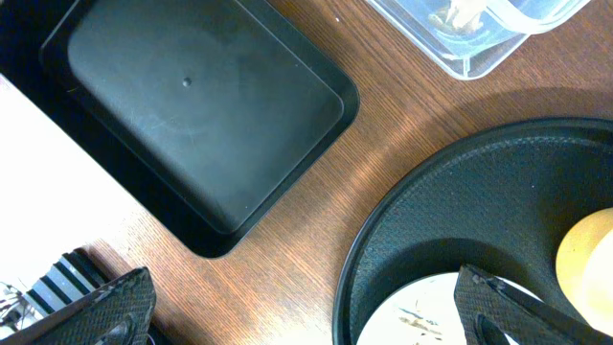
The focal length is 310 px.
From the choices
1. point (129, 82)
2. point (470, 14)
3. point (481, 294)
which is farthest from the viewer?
point (129, 82)

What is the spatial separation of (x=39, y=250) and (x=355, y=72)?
1.162ft

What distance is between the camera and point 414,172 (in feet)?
0.876

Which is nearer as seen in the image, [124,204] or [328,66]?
[328,66]

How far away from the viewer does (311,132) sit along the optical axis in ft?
0.910

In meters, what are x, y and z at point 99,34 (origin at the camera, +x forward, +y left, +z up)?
(0.282, 0.191, 0.126)

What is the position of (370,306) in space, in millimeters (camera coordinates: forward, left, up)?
(287, -58, -124)

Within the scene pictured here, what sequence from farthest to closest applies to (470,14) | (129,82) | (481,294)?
(129,82) → (470,14) → (481,294)

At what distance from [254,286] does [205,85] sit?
192mm

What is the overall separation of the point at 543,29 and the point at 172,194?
296mm

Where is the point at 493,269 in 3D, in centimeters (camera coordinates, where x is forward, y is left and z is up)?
(27.8, -16.8, -8.7)

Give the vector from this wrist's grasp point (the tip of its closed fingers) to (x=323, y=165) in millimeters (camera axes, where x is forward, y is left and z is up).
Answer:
(187, -15, 40)

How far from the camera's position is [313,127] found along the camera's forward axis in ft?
0.908

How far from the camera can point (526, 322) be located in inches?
2.58

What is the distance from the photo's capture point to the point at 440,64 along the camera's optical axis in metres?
0.265

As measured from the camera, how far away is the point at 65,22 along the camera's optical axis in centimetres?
28.2

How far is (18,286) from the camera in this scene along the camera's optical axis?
310 mm

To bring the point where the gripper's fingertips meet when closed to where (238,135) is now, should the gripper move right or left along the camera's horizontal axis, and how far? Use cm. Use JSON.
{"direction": "left", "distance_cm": 6.2}

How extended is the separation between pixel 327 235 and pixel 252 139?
11.1cm

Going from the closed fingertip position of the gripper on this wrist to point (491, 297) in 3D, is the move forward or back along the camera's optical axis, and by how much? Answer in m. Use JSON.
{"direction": "back", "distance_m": 0.018}

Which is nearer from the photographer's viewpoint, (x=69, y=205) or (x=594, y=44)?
(x=594, y=44)

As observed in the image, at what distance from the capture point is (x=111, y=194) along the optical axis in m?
0.298

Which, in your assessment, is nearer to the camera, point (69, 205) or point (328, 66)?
point (328, 66)

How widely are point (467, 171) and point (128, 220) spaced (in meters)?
0.318

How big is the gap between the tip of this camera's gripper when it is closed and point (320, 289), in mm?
213

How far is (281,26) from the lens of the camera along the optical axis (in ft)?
0.864

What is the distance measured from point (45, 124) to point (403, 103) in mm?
337
